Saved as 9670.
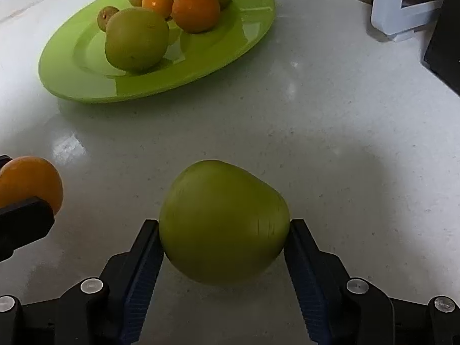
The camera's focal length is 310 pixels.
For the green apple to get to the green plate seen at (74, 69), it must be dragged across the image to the left.
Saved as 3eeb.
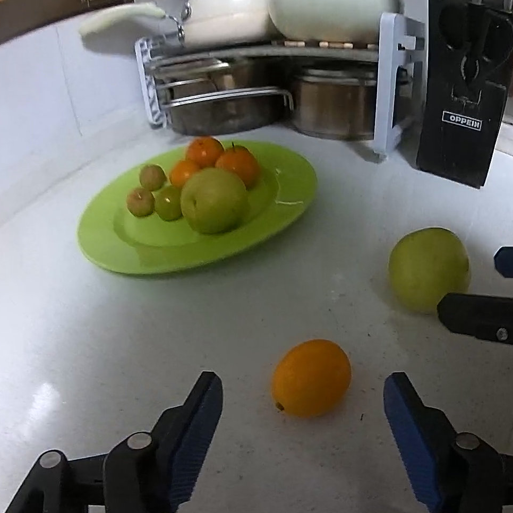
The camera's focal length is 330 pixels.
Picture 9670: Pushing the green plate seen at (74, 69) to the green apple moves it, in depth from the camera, closer
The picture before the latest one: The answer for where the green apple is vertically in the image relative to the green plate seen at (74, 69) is down.
